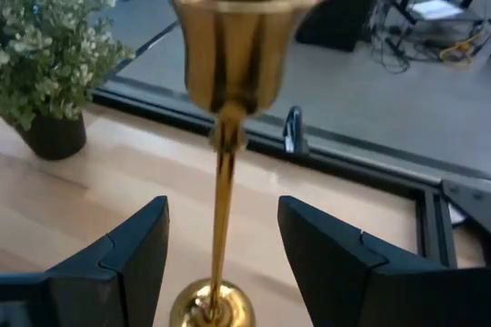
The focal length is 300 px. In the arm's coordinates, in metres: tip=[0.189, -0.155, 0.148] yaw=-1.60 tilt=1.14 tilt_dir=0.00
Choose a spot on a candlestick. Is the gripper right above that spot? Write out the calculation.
Candlestick: pixel (225, 196)
Going straight down, the gripper lands at: (230, 211)
Gap right in the image ≈ -0.002 m
Gap up in the image ≈ 0.001 m
Image right, in the arm's axes = (cos(yaw), sin(yaw)) = (cos(-1.60), sin(-1.60)) = (-0.029, -1.000)
Image up, in the arm's axes = (-sin(yaw), cos(yaw)) = (1.000, -0.029)
Move = gap right × image right + gap up × image up = -0.002 × (-0.029, -1.000) + 0.001 × (1.000, -0.029) = (0.001, 0.002) m
Goal = tip + move = (0.189, -0.155) + (0.001, 0.002) = (0.190, -0.153) m
Length of the move = √(0.001² + 0.002²) = 0.002 m
Lined up (within 0.02 m)? 0.002 < 0.02, so yes
